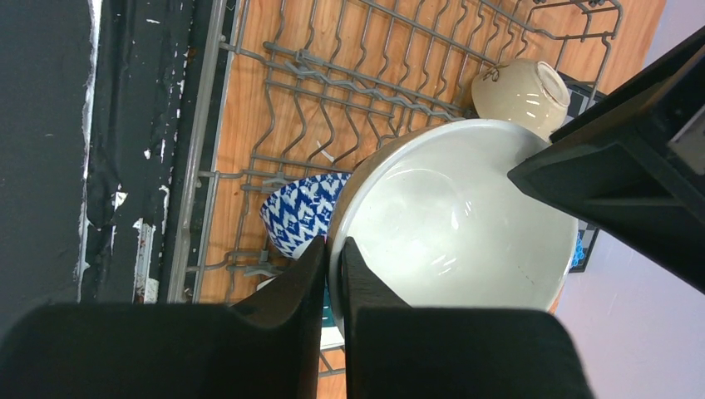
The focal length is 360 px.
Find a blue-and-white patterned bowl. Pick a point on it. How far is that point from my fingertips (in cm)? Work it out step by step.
Where the fingertips would meet: pixel (334, 244), depth ≈ 14.9 cm
Blue-and-white patterned bowl: pixel (297, 208), depth ≈ 29.3 cm
Ahead = object depth - fingertip depth = 29.3 - 14.9 = 14.4 cm
Right of the fingertips ≈ -3.6 cm
Down from the fingertips ≈ -1.1 cm
Total distance = √(ahead² + right² + down²) = √(14.4² + (-3.6)² + (-1.1)²) = 14.9 cm
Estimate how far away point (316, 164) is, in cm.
37.7
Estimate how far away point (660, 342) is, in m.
0.594
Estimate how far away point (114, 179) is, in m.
0.293
